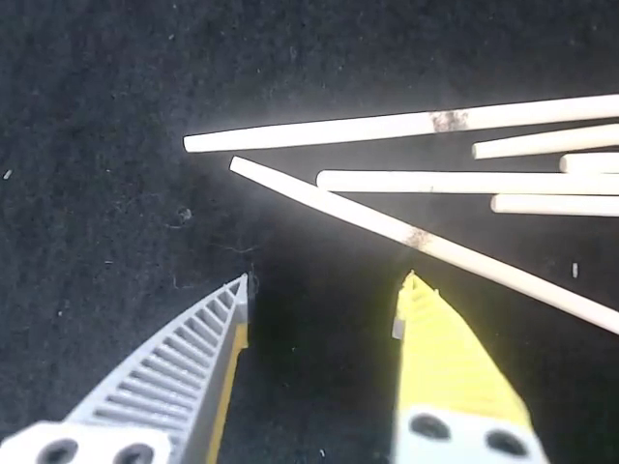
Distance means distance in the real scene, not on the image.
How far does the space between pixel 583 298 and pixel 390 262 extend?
0.047 m

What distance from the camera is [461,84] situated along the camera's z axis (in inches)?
4.11

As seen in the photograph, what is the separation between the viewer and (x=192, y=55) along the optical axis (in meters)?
0.106

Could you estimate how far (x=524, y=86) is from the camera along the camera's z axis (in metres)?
0.104

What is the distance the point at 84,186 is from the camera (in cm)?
10.8

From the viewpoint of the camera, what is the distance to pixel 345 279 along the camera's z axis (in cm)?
10.7

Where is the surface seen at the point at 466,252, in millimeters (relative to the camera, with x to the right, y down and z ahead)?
(38, 5, 106)

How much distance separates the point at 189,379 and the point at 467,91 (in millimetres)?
89

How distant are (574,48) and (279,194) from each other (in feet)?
0.256

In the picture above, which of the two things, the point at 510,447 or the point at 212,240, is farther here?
the point at 212,240

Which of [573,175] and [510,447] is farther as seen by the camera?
[573,175]

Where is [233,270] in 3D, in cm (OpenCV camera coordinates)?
(-1.9, 1.0, 10.8)

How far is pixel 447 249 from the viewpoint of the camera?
10.6 cm

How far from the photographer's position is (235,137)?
0.107 meters

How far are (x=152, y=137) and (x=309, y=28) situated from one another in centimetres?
4.6

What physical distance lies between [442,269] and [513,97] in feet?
0.145

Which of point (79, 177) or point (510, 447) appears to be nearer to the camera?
point (510, 447)

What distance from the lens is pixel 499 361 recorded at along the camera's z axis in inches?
4.23

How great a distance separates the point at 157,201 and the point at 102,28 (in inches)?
1.72

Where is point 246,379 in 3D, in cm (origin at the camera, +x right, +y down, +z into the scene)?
(-1.6, 3.7, 11.0)

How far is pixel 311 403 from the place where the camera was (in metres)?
0.109
